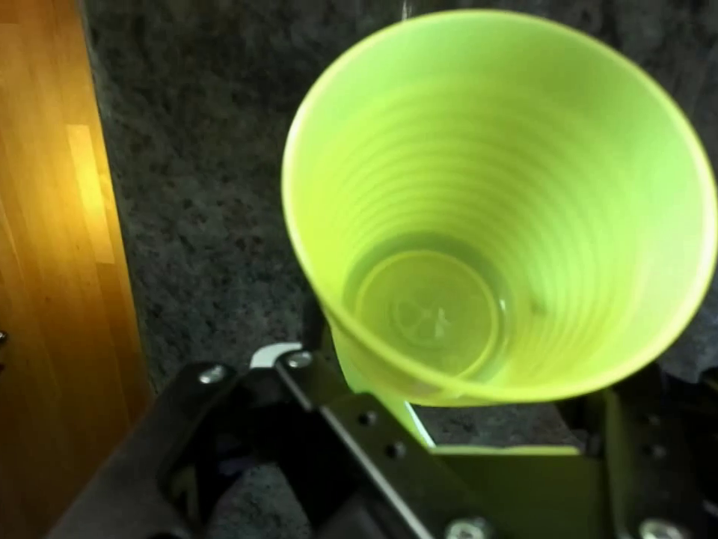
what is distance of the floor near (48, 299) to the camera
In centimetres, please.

About 137.9 centimetres.

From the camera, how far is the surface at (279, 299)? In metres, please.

About 0.229 metres.

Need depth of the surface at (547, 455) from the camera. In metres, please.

About 0.099 metres.

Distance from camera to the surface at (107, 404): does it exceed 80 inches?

No.

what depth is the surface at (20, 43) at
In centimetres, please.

About 106.8 centimetres.

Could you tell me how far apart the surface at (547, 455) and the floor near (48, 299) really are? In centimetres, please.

About 153.0 centimetres.

